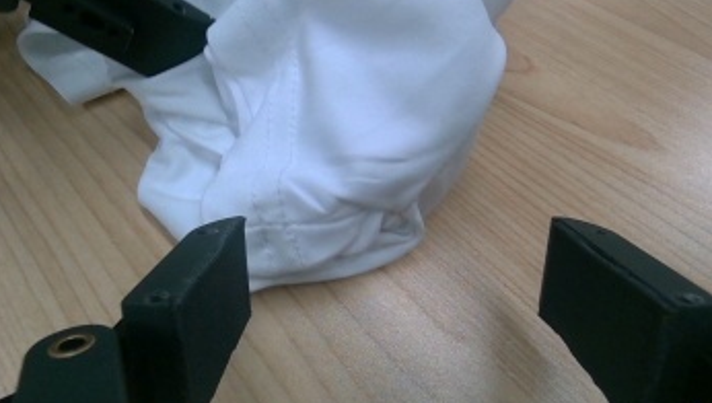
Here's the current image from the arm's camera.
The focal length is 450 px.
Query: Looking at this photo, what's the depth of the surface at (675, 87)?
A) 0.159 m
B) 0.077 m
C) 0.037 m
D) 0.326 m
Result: A)
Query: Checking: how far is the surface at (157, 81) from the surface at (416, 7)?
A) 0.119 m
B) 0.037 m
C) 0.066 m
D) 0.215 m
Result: C)
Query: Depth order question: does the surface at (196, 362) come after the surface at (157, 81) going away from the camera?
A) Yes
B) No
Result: B)
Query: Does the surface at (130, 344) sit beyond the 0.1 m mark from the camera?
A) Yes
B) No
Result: B)
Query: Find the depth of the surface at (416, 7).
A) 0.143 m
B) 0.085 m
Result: B)
